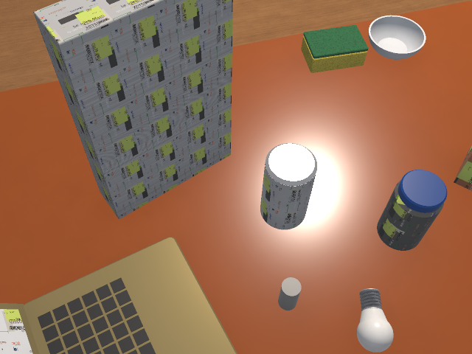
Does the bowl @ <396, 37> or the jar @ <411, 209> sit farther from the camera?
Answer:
The bowl
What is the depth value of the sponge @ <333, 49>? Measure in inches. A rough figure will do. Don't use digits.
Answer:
Thirty-five inches
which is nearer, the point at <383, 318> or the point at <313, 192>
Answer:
The point at <383, 318>
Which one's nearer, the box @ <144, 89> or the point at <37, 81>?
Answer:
The box @ <144, 89>
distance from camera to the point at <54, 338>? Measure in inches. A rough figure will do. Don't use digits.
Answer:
Twenty-five inches
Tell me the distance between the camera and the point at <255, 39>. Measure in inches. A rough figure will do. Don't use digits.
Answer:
Seventy-nine inches
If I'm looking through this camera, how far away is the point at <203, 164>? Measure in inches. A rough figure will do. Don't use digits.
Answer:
Thirty-one inches
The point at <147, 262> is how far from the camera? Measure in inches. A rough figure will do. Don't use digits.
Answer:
Twenty-seven inches
